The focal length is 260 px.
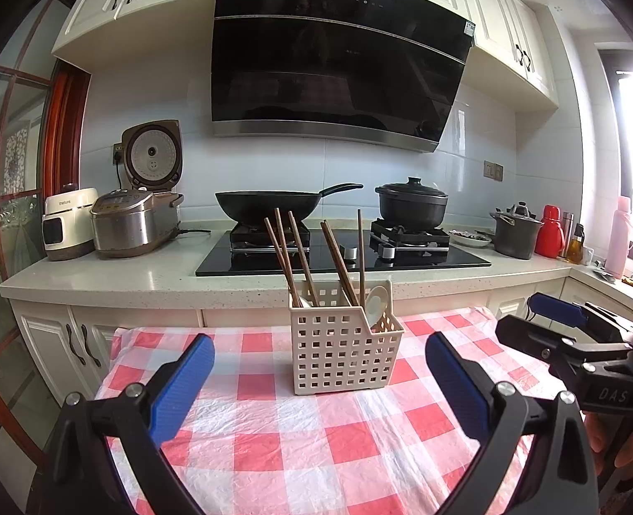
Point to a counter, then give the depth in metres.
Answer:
[114,277], 0.463 metres

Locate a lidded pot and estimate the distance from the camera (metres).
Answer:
[413, 202], 0.710 metres

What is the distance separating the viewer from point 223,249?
674mm

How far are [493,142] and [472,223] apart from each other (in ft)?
1.656

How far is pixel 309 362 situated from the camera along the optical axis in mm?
310

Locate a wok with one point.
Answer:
(271,204)

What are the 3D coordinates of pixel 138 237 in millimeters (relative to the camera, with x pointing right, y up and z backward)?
(-501, 59, -596)

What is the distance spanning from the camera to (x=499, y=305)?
2.124ft

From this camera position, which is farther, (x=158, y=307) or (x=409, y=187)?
(x=409, y=187)

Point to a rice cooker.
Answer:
(134, 223)

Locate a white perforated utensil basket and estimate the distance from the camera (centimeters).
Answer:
(344, 352), 31.3 centimeters

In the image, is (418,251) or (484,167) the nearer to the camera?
(418,251)

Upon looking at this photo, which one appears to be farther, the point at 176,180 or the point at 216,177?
the point at 216,177

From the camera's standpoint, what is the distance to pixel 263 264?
1.894ft

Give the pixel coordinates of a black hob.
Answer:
(342, 256)

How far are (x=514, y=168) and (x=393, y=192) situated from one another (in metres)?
1.157

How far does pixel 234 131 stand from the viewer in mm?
818

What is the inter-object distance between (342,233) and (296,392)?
0.676 meters

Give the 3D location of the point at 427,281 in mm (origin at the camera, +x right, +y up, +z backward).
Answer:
(242, -51, -521)

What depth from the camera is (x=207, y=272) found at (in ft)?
1.658

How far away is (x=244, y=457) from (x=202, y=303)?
0.966 feet

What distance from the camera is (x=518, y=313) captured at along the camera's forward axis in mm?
694

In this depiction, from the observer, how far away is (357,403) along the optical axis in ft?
1.036
